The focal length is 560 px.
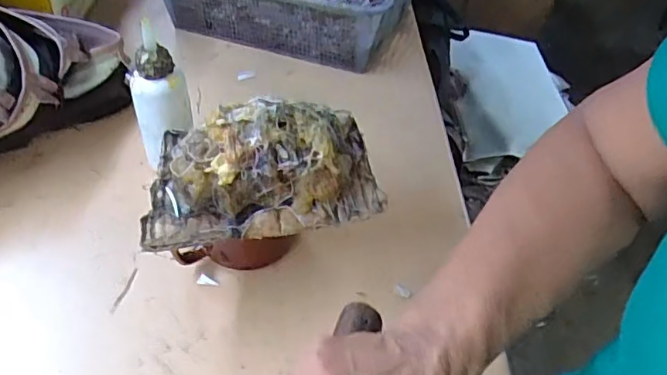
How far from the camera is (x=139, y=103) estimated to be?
17.96 inches

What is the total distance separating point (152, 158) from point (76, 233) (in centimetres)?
9.1

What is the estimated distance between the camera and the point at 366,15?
0.560m

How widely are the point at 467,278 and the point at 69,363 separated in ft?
0.885

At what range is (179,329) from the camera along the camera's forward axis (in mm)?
396

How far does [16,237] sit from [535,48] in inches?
46.72

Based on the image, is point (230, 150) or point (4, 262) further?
point (4, 262)

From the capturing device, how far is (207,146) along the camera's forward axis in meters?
0.371

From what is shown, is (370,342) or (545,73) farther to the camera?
(545,73)

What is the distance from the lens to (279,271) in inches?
16.99

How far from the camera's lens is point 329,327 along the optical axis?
408 mm

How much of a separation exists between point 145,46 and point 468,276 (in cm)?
30.2

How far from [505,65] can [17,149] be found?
101.7 cm

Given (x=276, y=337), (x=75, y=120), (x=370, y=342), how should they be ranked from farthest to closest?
(x=75, y=120) → (x=276, y=337) → (x=370, y=342)

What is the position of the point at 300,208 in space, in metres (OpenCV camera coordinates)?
(-0.023, 0.014, 0.375)

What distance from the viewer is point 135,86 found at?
0.446m

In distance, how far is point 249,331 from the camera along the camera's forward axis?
0.399 m

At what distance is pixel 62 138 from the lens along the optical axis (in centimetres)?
53.2

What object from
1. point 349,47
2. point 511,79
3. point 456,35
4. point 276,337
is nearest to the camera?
point 276,337

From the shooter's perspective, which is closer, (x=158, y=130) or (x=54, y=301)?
(x=54, y=301)

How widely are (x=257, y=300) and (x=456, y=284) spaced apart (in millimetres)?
164

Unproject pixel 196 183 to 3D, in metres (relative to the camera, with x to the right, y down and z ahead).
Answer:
(-0.091, -0.003, 0.361)

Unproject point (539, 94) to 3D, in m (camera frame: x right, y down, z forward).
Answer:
(0.450, -0.204, 1.240)
